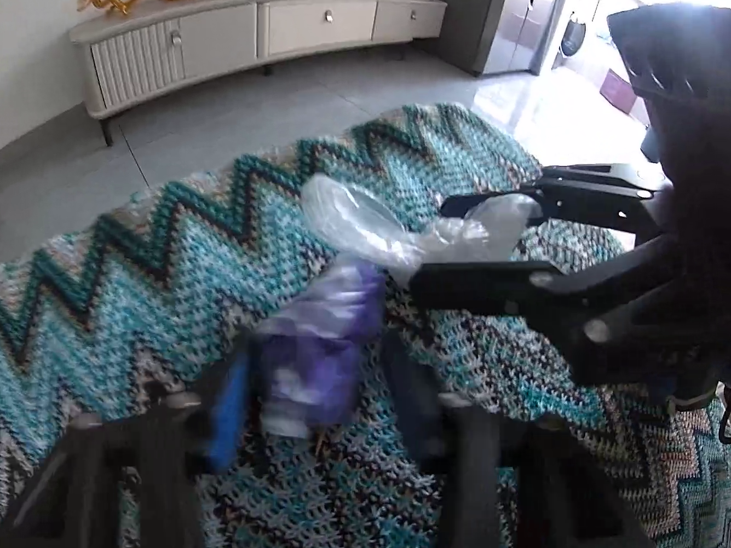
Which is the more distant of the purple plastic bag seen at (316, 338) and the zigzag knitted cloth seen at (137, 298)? The zigzag knitted cloth.
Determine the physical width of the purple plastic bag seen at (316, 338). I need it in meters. Around 0.035 m.
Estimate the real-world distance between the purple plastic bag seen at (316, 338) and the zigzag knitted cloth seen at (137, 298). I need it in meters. Around 0.084 m.
